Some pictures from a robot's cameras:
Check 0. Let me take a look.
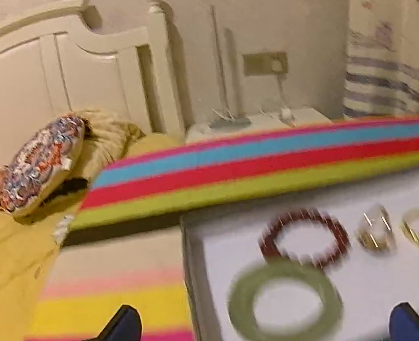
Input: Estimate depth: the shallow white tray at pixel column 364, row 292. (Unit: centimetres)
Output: The image puts the shallow white tray at pixel column 364, row 292 at a depth of 19.4 cm.
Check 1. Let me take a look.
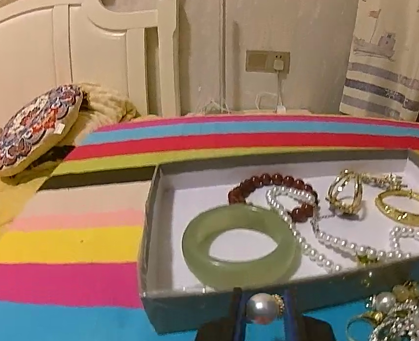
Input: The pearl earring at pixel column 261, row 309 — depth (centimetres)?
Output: The distance between the camera and the pearl earring at pixel column 261, row 309 comes out to 11.4 cm.
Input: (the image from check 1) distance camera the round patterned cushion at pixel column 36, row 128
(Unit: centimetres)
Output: Looking through the camera, the round patterned cushion at pixel column 36, row 128 is about 78.5 cm away.
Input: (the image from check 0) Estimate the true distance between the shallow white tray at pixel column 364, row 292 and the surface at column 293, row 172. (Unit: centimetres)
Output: Going straight from the shallow white tray at pixel column 364, row 292 to the surface at column 293, row 172 covers 22.1 cm.
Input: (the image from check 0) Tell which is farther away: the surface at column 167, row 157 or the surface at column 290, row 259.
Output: When the surface at column 167, row 157 and the surface at column 290, row 259 are compared by camera distance, the farther is the surface at column 167, row 157.
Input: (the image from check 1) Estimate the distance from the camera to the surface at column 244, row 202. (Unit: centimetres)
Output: The image puts the surface at column 244, row 202 at a depth of 26.7 cm.
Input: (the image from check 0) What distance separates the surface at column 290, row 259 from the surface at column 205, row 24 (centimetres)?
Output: The distance of the surface at column 290, row 259 from the surface at column 205, row 24 is about 107.6 cm.
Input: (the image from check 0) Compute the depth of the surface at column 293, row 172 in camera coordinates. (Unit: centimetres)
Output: The surface at column 293, row 172 has a depth from the camera of 39.6 cm.
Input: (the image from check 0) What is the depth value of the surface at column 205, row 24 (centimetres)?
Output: The surface at column 205, row 24 appears at a camera distance of 108.6 cm.
